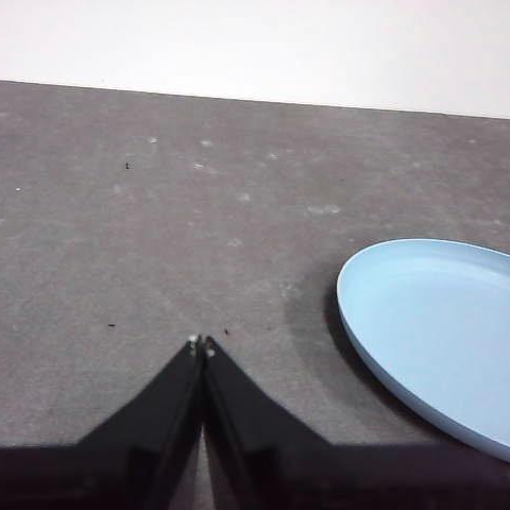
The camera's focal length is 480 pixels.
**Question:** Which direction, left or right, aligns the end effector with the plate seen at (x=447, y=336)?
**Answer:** Going by the photo, right.

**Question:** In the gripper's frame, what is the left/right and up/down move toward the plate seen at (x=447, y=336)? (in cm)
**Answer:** The gripper should go 16.4 centimeters to the right and 9.2 centimeters down.

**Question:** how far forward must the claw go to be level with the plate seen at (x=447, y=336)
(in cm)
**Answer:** 16.9 centimeters more.

